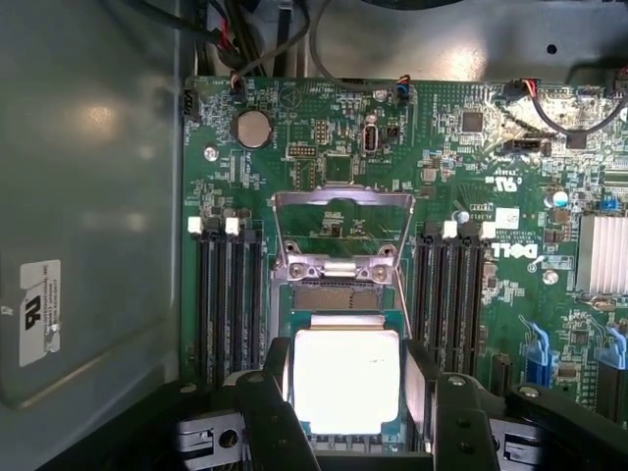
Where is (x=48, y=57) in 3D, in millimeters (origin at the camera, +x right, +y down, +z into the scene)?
(-80, -55, 116)

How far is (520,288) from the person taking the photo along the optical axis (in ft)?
0.714

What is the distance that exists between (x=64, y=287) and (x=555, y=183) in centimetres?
23.9

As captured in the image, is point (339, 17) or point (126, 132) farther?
point (339, 17)

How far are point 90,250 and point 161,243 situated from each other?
61 mm

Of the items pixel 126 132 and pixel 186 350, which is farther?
pixel 186 350

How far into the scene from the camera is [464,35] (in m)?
0.224

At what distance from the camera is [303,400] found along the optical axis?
14.0 cm

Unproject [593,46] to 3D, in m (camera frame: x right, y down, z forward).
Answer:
(0.162, -0.112, 0.221)

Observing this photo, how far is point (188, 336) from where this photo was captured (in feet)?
0.738

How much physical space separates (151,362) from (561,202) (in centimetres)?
23.1

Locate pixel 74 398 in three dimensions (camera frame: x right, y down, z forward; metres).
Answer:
(-0.084, 0.056, 0.135)

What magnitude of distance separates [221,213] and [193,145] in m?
0.042

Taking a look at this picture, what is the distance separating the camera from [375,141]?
0.660 ft

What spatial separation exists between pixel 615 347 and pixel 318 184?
183 mm

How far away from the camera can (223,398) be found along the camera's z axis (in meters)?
0.105

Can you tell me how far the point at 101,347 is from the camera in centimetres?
15.0

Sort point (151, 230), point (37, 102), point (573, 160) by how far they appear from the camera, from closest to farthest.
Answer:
point (37, 102) → point (151, 230) → point (573, 160)

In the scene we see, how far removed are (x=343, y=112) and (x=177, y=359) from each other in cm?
17.3

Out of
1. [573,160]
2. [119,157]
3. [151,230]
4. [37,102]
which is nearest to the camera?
[37,102]

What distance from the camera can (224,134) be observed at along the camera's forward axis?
0.218 metres

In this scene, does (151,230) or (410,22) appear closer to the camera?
(151,230)

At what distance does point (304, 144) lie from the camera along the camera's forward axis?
0.713 ft
